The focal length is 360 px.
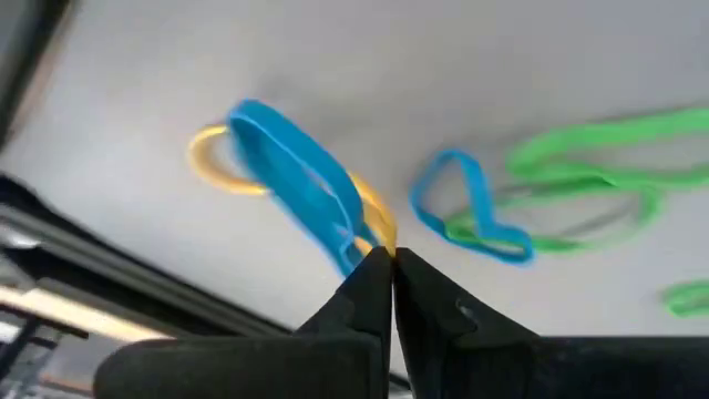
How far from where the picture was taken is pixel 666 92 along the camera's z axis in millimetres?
102

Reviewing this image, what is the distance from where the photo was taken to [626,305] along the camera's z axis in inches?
7.43

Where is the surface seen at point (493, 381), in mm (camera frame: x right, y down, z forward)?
(16, 21, 43)

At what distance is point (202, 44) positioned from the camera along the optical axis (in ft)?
0.340

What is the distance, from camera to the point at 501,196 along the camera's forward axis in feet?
0.452

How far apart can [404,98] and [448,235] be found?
2.63 inches

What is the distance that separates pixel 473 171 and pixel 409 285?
6.0 centimetres

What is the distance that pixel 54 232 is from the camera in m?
0.152

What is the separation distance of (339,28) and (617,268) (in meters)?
0.163

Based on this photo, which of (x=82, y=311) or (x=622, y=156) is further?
(x=82, y=311)

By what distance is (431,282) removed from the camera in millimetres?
80

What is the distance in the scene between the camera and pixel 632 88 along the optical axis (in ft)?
0.333

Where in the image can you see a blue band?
(299,190)

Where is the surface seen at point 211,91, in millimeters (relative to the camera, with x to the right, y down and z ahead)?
(-47, -36, 115)

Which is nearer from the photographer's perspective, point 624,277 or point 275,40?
point 275,40

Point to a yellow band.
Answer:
(216,166)

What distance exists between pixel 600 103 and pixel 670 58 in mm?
18

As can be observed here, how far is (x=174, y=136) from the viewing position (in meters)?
0.130

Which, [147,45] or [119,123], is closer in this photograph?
[147,45]
